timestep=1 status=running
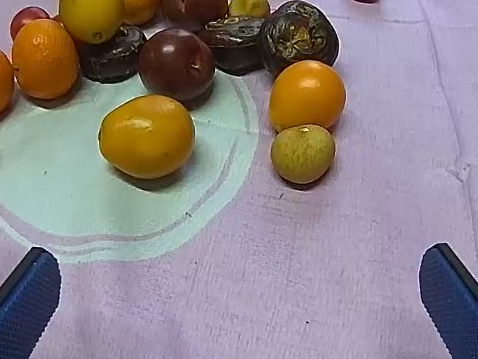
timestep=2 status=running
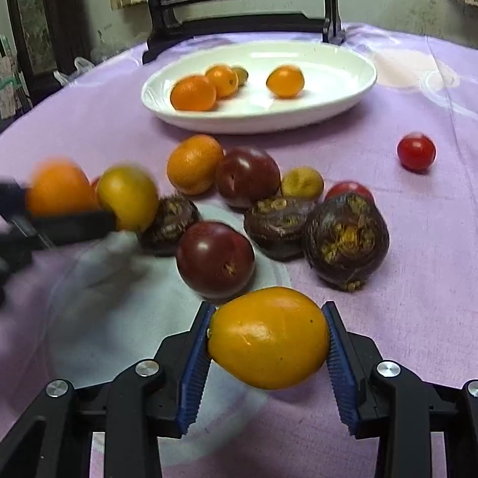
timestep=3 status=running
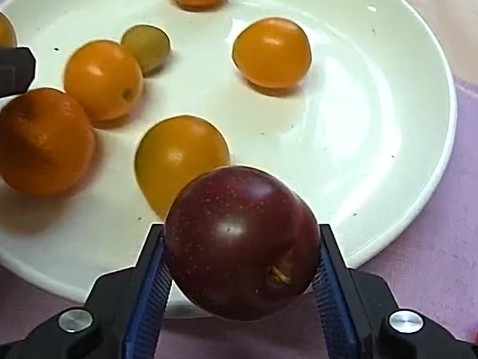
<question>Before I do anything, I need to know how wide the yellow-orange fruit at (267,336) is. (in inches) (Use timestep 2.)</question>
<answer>1.6</answer>
